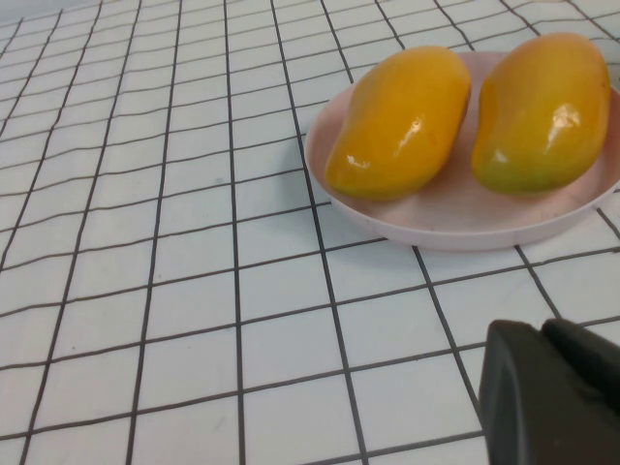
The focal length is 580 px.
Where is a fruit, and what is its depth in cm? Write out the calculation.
Position in the image: (408, 106)
Endpoints: (349, 104), (452, 142)
Size in the image = sqrt((452 - 349)^2 + (142 - 104)^2) = 110 px
Real size ≈ 6.0 cm
Depth = focal length * real size / size in the image = 580 * 6.0 / 110 = 31.6 cm
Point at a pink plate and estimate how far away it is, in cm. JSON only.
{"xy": [450, 215], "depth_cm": 31.6}
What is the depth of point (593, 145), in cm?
28.1
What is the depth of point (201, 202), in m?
0.365
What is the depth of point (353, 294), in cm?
28.9
